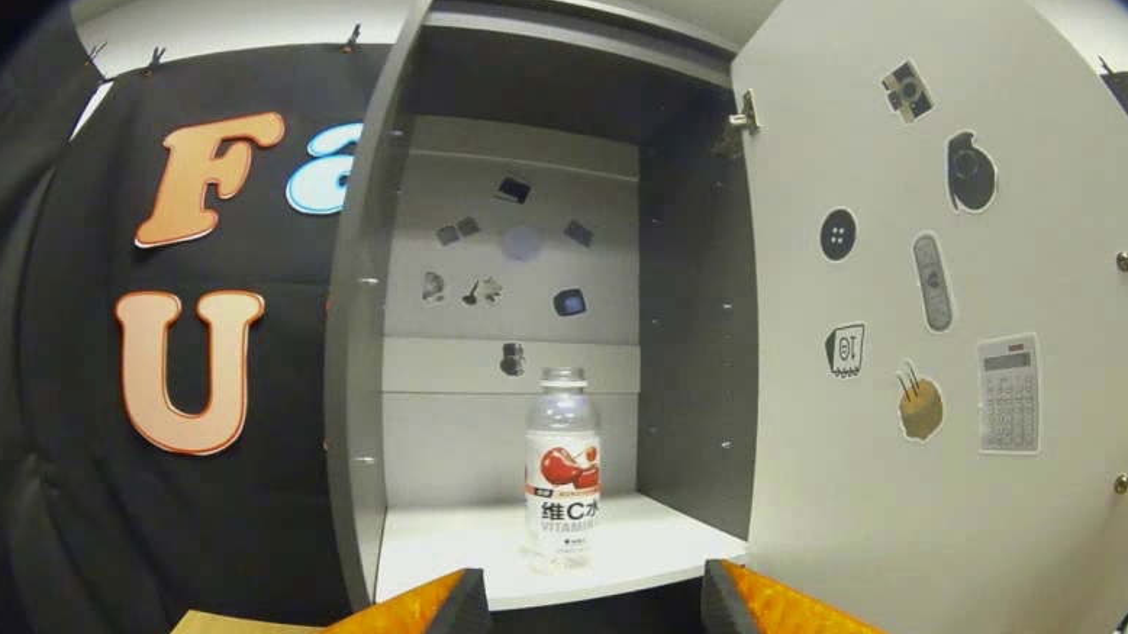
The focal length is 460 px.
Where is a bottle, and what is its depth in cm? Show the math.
Position in the image: (558, 425)
Edges: (526, 468), (599, 471)
Size in pixels = √((599 − 526)² + (471 − 468)²) = 73 px
True size ≈ 6.0 cm
Depth = focal length × true size / size in pixels = 460 × 6.0 / 73 = 37.8 cm
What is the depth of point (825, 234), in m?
0.333
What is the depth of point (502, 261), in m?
0.618
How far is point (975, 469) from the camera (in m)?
0.207
